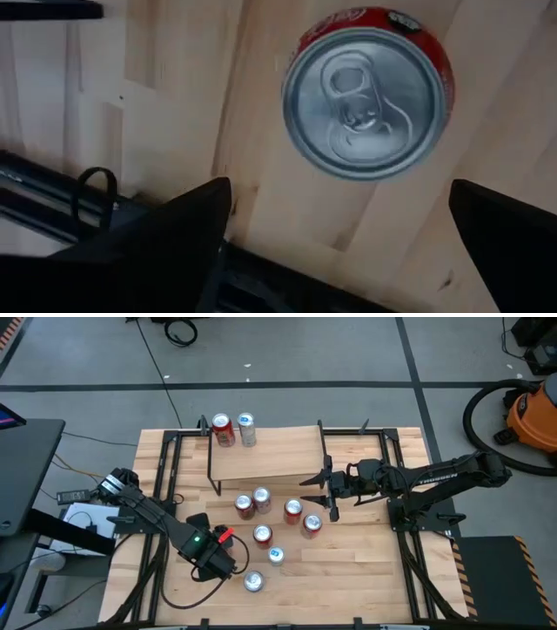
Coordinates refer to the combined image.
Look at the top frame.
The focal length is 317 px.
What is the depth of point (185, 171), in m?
0.281
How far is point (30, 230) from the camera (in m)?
0.322
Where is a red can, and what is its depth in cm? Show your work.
Pixel: (368, 91)
Edge pixels: (340, 176), (396, 10)
Size in pixels = √((396 − 340)² + (176 − 10)²) = 175 px
Real size ≈ 6.0 cm
Depth = focal length × real size / size in pixels = 317 × 6.0 / 175 = 10.9 cm
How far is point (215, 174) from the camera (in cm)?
27.5
